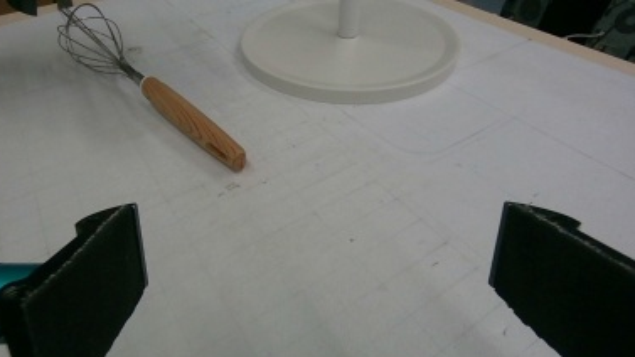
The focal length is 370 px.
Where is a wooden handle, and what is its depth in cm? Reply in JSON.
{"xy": [177, 110], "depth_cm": 26.6}
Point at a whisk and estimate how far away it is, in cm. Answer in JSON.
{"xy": [90, 36], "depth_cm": 40.5}
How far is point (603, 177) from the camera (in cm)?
22.7
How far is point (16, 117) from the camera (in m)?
0.30
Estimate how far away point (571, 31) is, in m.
1.39
